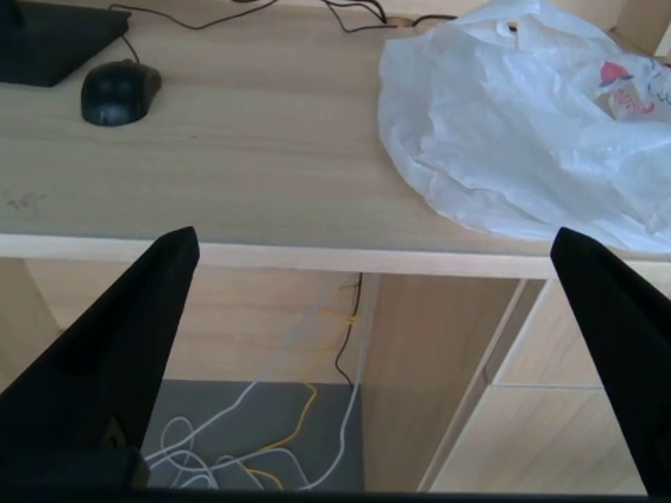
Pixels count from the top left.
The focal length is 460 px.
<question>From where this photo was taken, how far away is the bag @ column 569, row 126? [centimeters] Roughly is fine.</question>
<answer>About 22 centimeters.</answer>
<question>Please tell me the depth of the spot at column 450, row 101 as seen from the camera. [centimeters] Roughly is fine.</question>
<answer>Estimated at 28 centimeters.</answer>
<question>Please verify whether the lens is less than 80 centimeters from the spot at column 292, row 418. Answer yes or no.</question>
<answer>No.</answer>
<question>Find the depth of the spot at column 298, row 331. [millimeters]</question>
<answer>Its depth is about 1043 millimeters.</answer>
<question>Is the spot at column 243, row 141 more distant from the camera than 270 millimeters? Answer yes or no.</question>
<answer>Yes.</answer>
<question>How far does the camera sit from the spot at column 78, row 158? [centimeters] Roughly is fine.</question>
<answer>It's 32 centimeters away.</answer>
